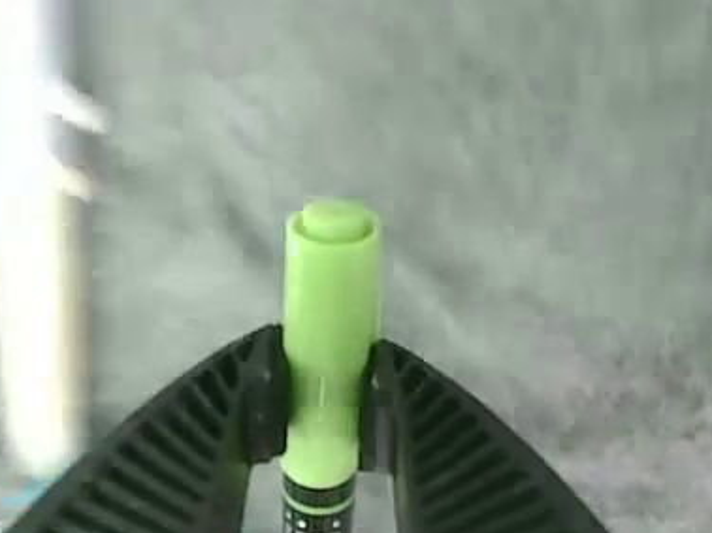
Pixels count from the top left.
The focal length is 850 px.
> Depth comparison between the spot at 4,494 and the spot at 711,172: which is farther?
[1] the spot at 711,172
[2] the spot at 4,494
2
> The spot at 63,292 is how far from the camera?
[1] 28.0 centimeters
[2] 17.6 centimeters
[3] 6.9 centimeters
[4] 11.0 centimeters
2
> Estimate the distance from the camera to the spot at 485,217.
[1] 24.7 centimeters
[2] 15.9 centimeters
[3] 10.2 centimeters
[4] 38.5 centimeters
2
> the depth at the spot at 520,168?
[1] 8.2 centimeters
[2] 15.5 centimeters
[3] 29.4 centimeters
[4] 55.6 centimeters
2
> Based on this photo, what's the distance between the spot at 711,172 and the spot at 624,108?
1.9 centimeters.
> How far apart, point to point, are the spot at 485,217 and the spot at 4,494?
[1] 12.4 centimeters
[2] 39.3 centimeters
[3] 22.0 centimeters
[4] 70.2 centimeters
1
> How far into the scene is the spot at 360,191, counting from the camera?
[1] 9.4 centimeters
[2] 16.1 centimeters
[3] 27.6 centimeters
2
